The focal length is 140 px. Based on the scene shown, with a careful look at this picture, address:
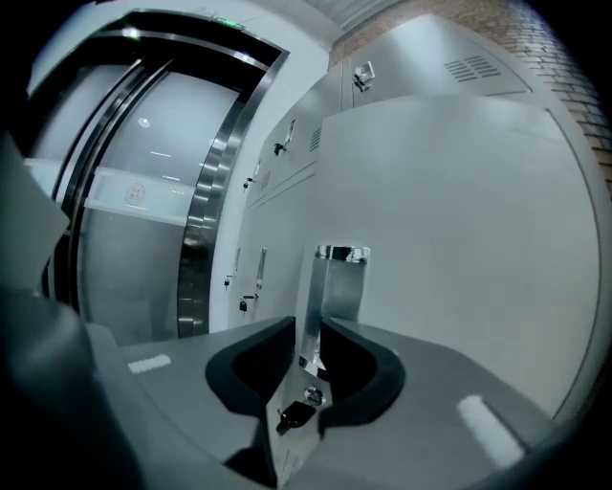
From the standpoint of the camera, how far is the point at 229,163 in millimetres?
627

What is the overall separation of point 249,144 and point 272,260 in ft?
2.439

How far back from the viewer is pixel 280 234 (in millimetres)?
315

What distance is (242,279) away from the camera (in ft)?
1.614

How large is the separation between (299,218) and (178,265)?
828 millimetres

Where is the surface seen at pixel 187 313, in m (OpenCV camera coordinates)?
(-0.684, 0.399, 0.644)

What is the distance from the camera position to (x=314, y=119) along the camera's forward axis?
12.00 inches

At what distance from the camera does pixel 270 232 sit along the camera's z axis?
1.196 ft

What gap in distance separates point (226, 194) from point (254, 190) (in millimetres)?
183

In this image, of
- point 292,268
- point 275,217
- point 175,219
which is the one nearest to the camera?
point 292,268

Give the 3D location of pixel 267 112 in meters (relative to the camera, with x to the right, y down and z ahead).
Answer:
(-0.262, -0.869, 0.741)

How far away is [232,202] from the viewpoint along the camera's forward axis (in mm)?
651

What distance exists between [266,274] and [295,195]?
196 mm

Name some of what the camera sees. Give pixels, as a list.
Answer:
- upright metal handle [337,282]
- key [295,416]

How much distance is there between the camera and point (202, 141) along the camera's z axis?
712 millimetres

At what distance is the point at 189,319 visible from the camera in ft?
2.114

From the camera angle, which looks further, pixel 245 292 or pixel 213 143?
pixel 213 143

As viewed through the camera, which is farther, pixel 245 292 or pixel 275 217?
pixel 245 292
